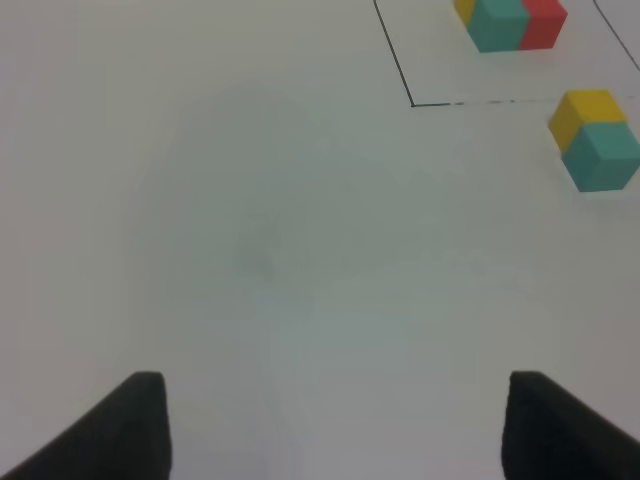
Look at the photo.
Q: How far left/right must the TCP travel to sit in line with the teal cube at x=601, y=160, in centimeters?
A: right by 20.4 cm
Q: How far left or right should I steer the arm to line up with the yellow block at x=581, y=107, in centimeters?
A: right by 20.3 cm
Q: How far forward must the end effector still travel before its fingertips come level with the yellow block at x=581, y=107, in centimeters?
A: about 38.9 cm
